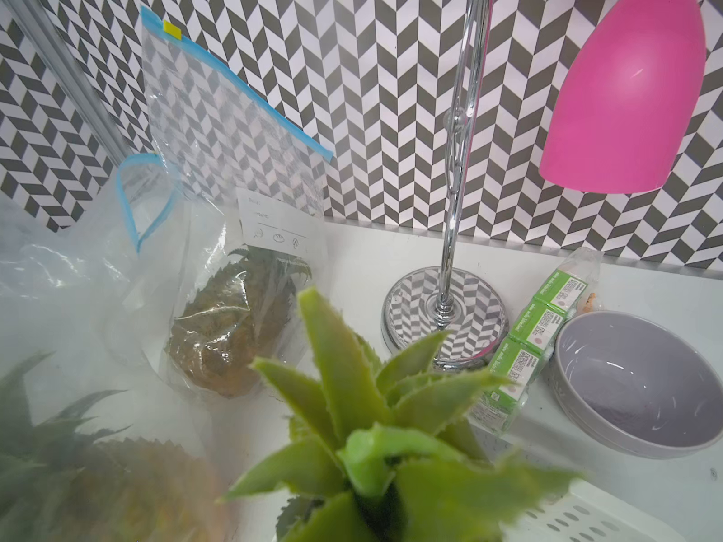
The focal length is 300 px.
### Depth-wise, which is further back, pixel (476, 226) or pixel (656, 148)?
pixel (476, 226)

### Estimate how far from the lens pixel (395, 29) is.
34.5 cm

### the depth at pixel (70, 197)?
58.0 cm

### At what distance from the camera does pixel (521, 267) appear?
40.8 cm

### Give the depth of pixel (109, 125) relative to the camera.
58.3 cm

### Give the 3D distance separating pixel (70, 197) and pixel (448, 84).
71.0 cm

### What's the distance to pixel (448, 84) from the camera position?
36.3 cm

